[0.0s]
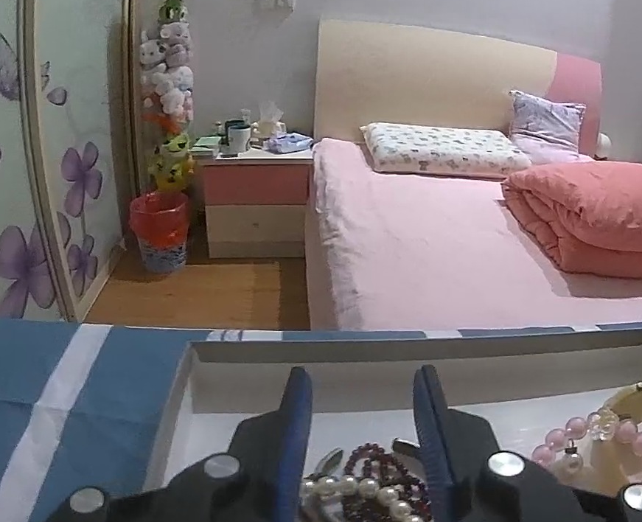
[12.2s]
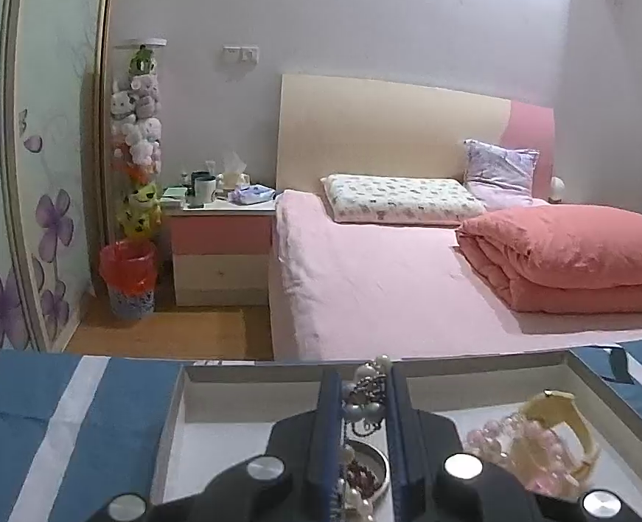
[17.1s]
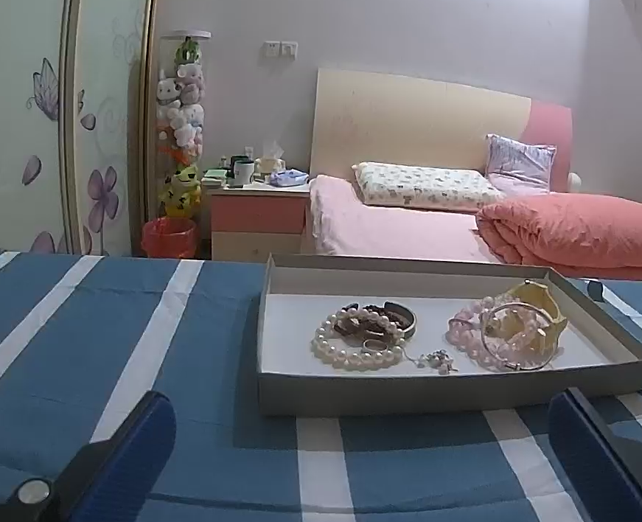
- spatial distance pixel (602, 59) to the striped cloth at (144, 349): 294.0 cm
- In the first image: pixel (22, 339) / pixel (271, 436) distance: 29.9 cm
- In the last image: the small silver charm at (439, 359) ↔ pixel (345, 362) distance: 7.7 cm
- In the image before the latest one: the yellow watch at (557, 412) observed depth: 28.2 cm
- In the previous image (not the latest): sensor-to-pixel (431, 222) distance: 181.5 cm
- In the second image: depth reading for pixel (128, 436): 28.0 cm
